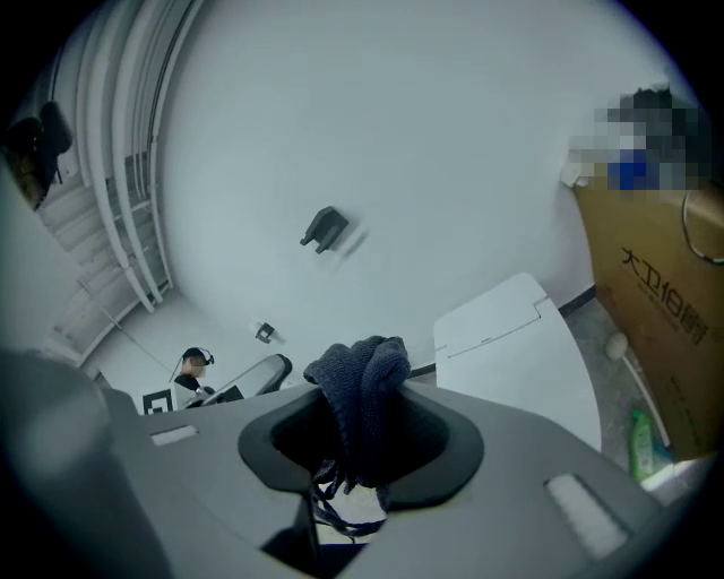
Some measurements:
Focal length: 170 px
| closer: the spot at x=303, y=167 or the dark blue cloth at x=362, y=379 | dark blue cloth at x=362, y=379 |
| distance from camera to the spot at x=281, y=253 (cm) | 83.1 |
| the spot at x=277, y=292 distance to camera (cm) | 103.5 |
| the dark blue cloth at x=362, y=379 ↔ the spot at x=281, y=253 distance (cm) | 89.5 |
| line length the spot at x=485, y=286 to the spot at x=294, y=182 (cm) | 90.5 |
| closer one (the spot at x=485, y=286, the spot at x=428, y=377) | spot at x=485, y=286 |
